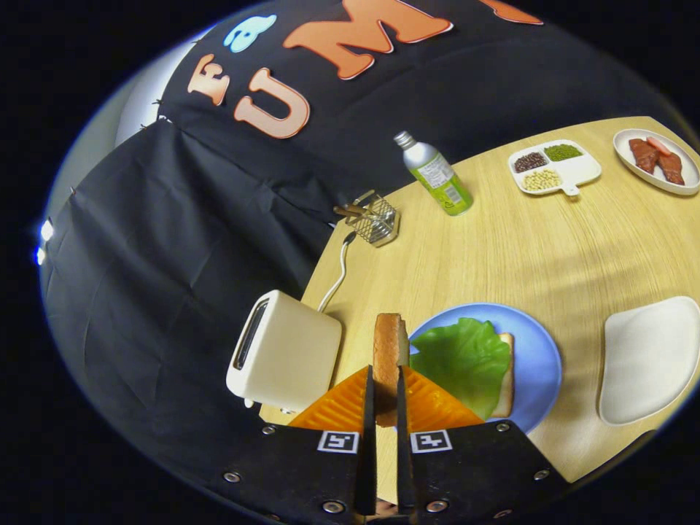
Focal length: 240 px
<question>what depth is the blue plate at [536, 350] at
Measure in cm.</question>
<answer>15.9 cm</answer>
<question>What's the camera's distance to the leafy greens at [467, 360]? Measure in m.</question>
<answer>0.201 m</answer>
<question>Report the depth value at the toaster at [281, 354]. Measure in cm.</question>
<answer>33.3 cm</answer>
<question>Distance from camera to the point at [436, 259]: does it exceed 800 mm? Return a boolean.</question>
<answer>false</answer>
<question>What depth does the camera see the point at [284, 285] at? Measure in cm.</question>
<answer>110.3 cm</answer>
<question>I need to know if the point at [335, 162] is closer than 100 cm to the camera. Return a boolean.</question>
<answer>true</answer>
